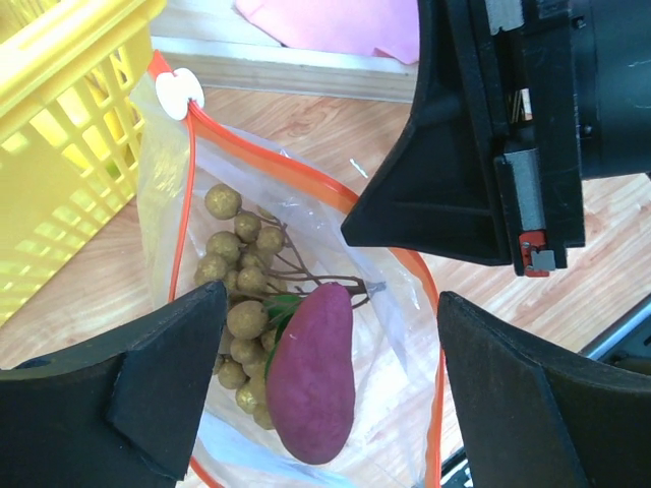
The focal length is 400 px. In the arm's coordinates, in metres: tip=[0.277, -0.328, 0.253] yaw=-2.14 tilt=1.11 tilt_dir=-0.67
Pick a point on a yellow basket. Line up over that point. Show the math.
Yellow basket: at (75, 56)
Where the gripper would land: (306, 308)
Gap right in the picture ≈ -0.101 m
Gap up in the picture ≈ 0.086 m
Picture right, in the arm's axes = (cos(yaw), sin(yaw)) = (cos(-2.14), sin(-2.14)) = (-0.539, -0.842)
Picture up, in the arm's axes = (-sin(yaw), cos(yaw)) = (0.842, -0.539)
Move = gap right * picture right + gap up * picture up = -0.101 * (-0.539, -0.842) + 0.086 * (0.842, -0.539) = (0.127, 0.039) m
Target = tip + move = (0.277, -0.328) + (0.127, 0.039) = (0.404, -0.289) m
Length of the move = sqrt(0.127^2 + 0.039^2) = 0.133 m
Lined up before moving (within 0.02 m)? 0.133 >= 0.02, so no
